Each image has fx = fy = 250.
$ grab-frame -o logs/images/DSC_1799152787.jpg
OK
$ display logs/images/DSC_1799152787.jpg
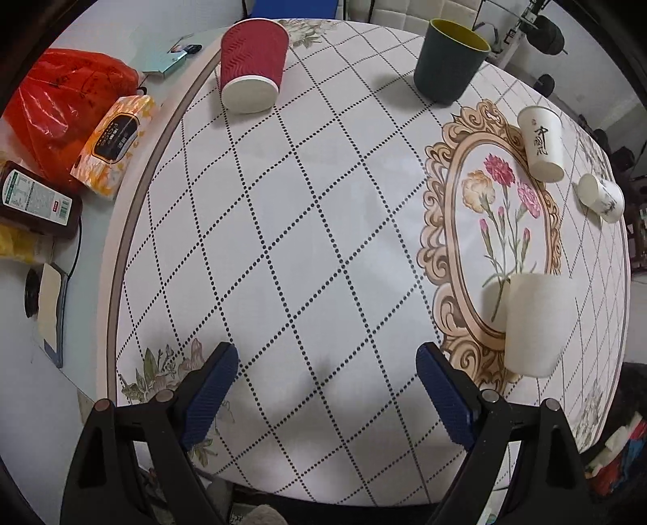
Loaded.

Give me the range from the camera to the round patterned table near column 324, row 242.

8.7 inches

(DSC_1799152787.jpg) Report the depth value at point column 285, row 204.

8.9 inches

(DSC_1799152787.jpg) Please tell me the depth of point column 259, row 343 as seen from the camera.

8.4 inches

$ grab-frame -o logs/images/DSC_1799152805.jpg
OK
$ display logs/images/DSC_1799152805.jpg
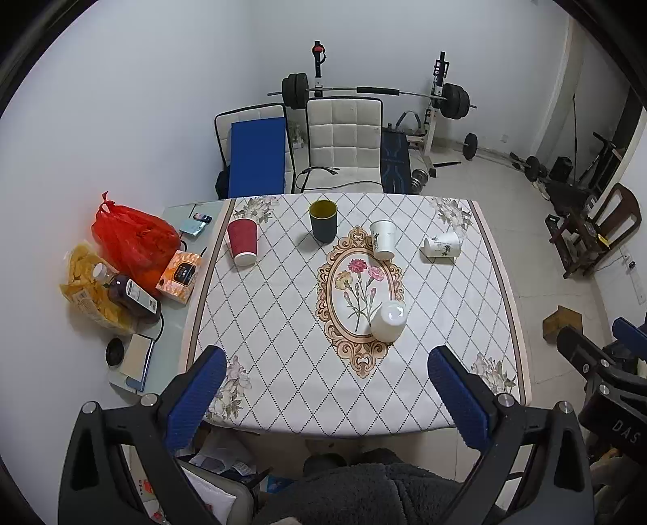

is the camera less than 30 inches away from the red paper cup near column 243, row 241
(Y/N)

Y

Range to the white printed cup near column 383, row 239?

24.0 inches

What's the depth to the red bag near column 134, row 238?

21.1 inches

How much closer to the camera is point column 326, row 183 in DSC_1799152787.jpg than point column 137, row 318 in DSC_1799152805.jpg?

13.4 inches

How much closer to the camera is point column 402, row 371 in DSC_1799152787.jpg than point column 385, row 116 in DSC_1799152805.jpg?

70.7 inches

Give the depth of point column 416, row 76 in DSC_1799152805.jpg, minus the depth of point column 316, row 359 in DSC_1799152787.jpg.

54.9 inches

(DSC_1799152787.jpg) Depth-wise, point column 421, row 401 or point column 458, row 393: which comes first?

Point column 458, row 393

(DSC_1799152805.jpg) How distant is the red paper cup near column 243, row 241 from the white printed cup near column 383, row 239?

14.4 inches

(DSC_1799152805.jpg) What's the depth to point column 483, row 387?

3.0 inches

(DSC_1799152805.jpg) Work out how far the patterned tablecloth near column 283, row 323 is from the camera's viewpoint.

22.5 inches

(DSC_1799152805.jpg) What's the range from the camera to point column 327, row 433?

17.2 inches

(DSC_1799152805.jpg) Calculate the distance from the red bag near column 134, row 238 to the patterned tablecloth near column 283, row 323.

19.4 inches

